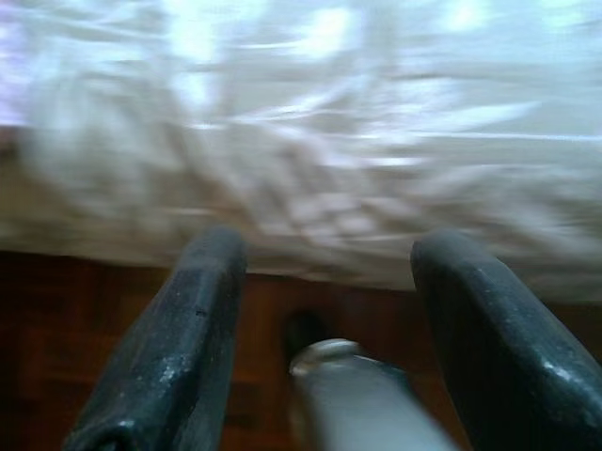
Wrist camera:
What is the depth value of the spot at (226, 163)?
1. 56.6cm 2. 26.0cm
2.

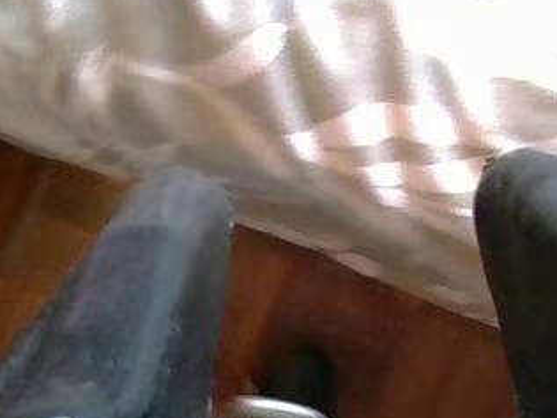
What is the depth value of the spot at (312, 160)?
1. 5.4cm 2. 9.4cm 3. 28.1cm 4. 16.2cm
3.

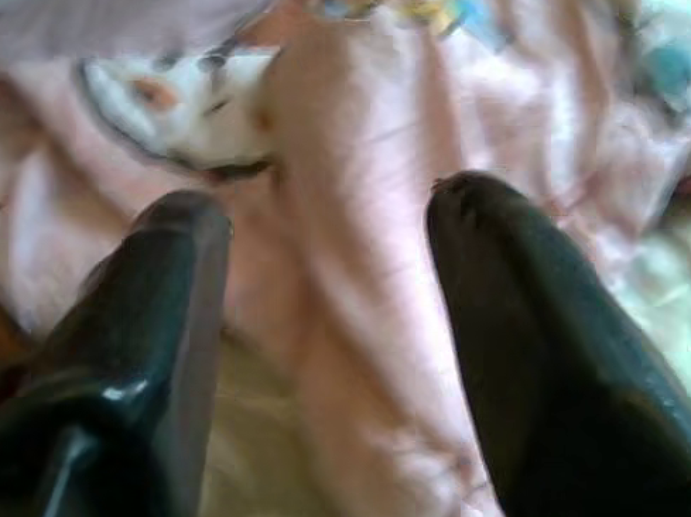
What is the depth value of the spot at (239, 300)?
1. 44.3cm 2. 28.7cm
2.

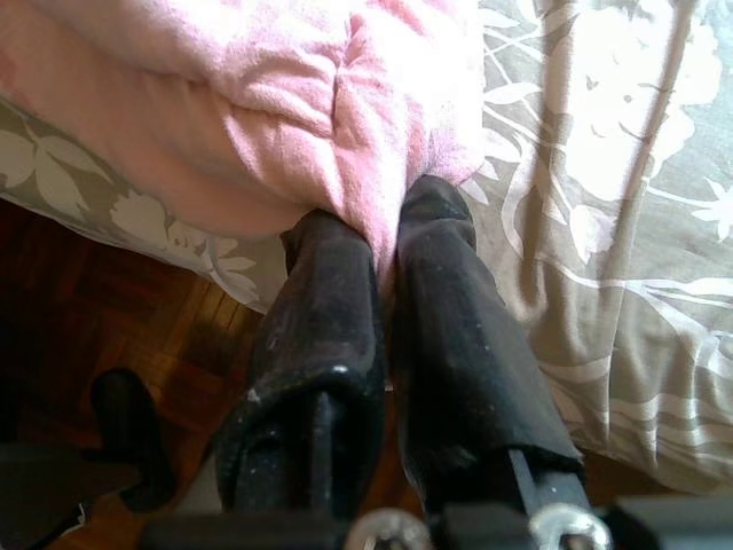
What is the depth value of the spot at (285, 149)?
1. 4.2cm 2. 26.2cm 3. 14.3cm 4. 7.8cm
4.

